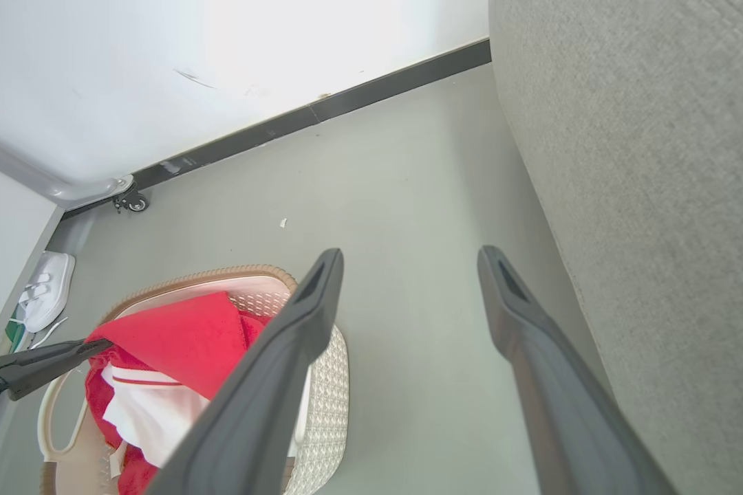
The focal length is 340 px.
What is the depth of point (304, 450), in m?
0.26
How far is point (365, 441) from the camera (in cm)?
37.3
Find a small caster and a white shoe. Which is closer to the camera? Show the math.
Small caster: at (133, 205), depth ~ 71.0 cm
White shoe: at (44, 289), depth ~ 64.3 cm
Depths: 64.3 < 71.0
Closer: white shoe
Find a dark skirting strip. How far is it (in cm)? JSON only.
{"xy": [336, 107], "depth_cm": 65.3}
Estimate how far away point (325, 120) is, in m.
0.67
